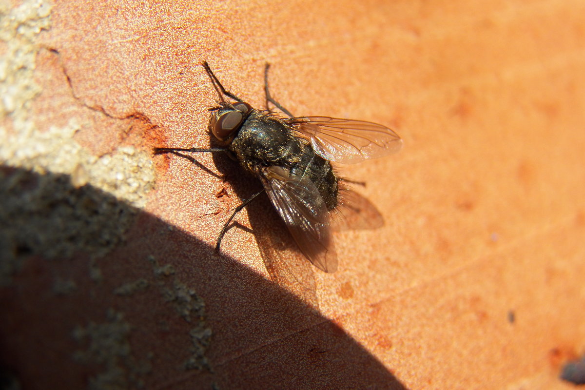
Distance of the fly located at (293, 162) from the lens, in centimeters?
approximately 2.7 cm
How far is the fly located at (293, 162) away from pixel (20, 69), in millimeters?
approximately 14 mm
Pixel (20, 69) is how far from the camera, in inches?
approximately 0.8 in
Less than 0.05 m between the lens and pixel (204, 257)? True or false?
true
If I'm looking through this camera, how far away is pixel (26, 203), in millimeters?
approximately 19 mm
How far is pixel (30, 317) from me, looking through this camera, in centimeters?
approximately 1.8 cm
